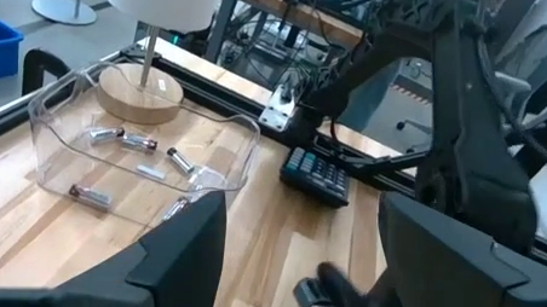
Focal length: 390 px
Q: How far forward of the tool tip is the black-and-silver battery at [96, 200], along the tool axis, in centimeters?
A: 33.4 centimeters forward.
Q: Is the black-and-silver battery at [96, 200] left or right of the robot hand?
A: Pretty sure it's left.
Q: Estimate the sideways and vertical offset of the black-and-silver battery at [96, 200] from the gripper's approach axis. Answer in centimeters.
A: Move 23.0 centimeters left and 17.6 centimeters down.
